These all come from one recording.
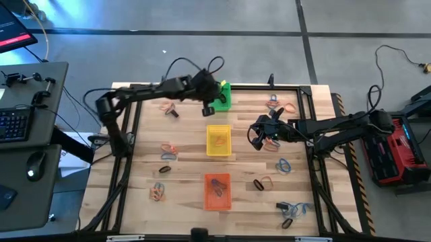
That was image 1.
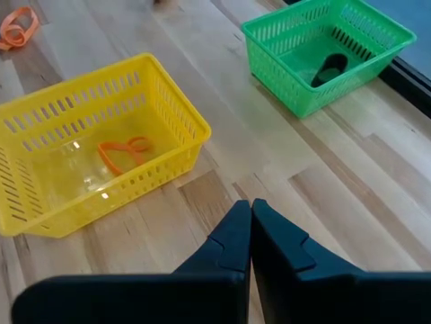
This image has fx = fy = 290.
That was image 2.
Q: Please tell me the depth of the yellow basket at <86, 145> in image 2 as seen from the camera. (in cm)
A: 27.9
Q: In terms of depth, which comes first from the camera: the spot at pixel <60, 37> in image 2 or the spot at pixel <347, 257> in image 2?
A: spot at pixel <347, 257> in image 2
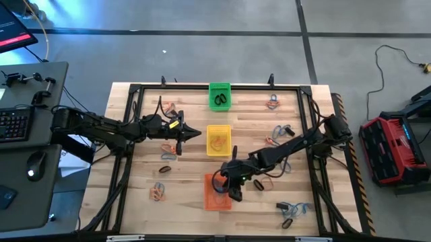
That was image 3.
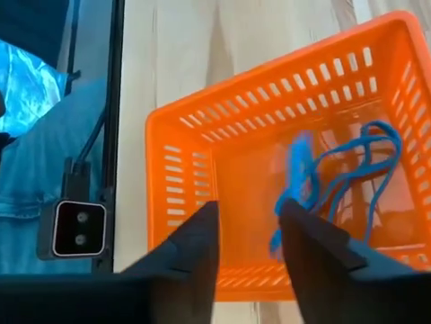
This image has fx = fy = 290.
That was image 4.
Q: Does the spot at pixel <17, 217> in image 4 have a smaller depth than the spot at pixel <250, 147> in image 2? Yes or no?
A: No.
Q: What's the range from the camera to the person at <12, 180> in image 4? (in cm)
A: 48.0
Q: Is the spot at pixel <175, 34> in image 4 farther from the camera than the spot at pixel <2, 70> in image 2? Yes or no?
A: No.
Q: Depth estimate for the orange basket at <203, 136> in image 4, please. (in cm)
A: 21.0
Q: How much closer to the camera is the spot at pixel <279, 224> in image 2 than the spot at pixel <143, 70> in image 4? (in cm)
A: 21.3
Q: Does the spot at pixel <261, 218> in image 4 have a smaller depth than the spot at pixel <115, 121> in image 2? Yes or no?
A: Yes.
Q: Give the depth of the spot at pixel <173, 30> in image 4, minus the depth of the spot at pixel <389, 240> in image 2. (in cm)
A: 4.4
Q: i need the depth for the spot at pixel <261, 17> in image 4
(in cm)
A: 22.8
